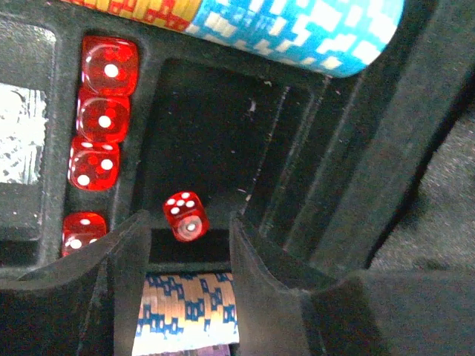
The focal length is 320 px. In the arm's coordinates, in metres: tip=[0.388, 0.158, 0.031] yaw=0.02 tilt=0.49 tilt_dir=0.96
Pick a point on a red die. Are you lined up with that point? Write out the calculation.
Red die: at (182, 208)
Going straight down, the gripper lands at: (186, 211)
Gap right in the image ≈ -0.001 m
Gap up in the image ≈ 0.001 m
Image right, in the arm's axes = (cos(yaw), sin(yaw)) = (cos(0.02), sin(0.02)) = (1.000, 0.020)
Image up, in the arm's axes = (-sin(yaw), cos(yaw)) = (-0.020, 1.000)
Move = gap right × image right + gap up × image up = -0.001 × (1.000, 0.020) + 0.001 × (-0.020, 1.000) = (-0.001, 0.001) m
Goal = tip + move = (0.388, 0.158) + (-0.001, 0.001) = (0.387, 0.159) m
Distance to move = √((-0.001)² + 0.001²) = 0.001 m
Lined up (within 0.02 m)? 0.001 < 0.02, so yes
